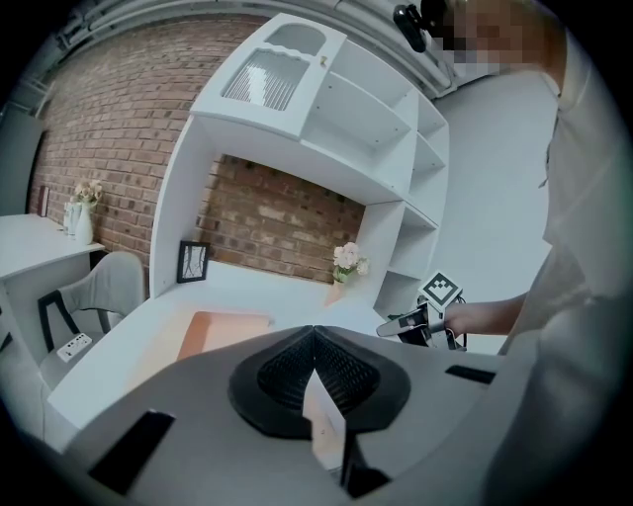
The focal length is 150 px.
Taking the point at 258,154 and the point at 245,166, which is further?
the point at 245,166

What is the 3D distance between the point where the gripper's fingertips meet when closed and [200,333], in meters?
0.323

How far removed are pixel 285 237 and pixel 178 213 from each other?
0.434 meters

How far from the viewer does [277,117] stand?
0.953 ft

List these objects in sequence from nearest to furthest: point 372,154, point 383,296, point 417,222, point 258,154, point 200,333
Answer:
point 200,333, point 258,154, point 417,222, point 372,154, point 383,296

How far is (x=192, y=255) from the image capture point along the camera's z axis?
1.473 ft

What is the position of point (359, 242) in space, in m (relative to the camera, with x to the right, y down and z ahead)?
(0.212, -0.049, 0.683)

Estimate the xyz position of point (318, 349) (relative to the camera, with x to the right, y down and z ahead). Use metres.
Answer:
(0.003, 0.066, 0.092)

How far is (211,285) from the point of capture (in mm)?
511

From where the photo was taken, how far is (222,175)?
1.787ft

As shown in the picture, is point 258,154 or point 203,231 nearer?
point 258,154

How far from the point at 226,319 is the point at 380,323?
37.8 centimetres

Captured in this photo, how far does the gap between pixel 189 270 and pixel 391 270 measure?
74.6 cm

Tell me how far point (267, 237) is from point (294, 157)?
1.193ft

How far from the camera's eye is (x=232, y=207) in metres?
0.588

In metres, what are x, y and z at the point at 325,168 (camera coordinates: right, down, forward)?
(0.038, -0.275, 0.447)

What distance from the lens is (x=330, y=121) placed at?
55.6 centimetres

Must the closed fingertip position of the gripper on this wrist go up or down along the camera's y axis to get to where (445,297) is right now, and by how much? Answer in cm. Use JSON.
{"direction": "down", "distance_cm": 3.0}

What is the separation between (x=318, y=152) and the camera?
362 mm

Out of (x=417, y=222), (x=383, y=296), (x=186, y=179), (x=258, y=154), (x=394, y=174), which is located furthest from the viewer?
(x=383, y=296)

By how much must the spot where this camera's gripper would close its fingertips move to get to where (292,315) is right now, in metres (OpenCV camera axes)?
(-0.086, 0.169, 0.392)

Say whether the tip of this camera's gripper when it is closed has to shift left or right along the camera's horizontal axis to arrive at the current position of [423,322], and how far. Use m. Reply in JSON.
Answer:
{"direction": "right", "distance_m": 0.206}

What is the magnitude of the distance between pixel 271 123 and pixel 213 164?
41.3 centimetres

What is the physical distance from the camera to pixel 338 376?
0.234 ft

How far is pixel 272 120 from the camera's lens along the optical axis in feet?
0.948

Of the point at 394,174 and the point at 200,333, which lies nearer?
the point at 200,333

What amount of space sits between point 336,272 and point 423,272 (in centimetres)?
42.1
